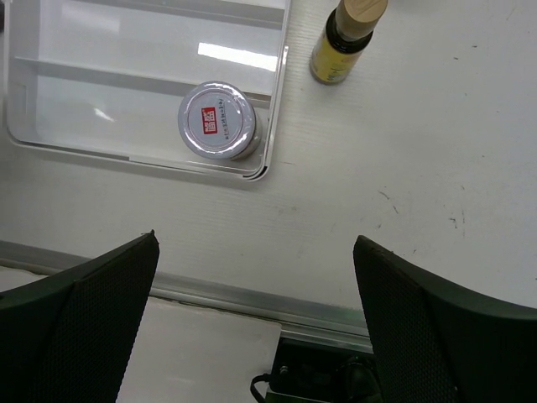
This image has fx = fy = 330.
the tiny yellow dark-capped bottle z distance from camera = 8.8 inches
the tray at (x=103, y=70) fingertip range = 12.3 inches
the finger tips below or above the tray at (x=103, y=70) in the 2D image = Below
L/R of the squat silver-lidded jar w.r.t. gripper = Left
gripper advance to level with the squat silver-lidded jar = 5.4 inches
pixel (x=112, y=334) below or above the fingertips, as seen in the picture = Below
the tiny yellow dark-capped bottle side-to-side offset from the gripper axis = Right 2.3 inches
